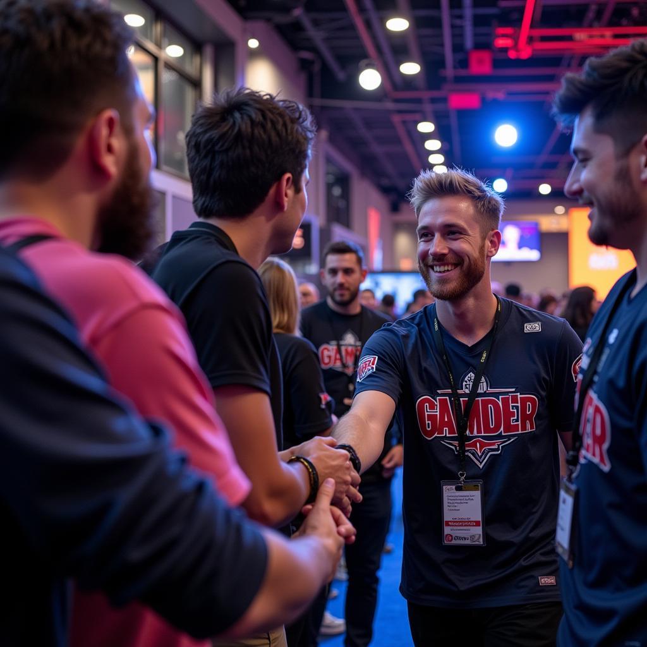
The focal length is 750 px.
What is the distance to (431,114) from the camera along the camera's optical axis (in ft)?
45.4

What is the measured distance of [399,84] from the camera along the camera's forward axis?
495 inches

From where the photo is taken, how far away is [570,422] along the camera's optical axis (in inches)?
89.1

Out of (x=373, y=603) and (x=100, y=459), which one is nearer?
(x=100, y=459)

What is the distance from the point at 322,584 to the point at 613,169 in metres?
0.93

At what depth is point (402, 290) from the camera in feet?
36.6

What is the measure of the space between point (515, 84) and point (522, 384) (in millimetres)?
10247

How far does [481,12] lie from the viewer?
31.6 feet

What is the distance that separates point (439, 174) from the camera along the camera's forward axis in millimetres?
2566

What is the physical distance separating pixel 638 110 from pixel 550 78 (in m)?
11.2

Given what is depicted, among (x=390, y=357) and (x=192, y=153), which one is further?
(x=390, y=357)

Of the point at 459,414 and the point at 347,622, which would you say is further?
the point at 347,622

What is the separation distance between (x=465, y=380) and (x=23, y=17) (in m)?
1.73

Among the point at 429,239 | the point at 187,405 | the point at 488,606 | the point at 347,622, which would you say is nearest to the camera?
the point at 187,405

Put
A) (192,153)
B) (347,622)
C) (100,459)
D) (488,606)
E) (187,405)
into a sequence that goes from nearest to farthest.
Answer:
(100,459) < (187,405) < (192,153) < (488,606) < (347,622)

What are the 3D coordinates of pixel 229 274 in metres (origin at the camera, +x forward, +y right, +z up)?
(1.44, -0.18, 0.09)

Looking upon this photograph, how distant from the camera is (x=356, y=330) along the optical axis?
15.2ft

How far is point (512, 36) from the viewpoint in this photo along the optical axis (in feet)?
29.6

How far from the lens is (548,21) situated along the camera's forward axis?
33.1ft

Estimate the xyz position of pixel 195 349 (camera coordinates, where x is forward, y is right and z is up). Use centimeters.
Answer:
(142, -24, -5)

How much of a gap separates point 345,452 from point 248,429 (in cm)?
44

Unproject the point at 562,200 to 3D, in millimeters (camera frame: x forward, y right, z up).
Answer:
(23484, 7463, 3845)

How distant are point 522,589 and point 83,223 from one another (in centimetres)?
170
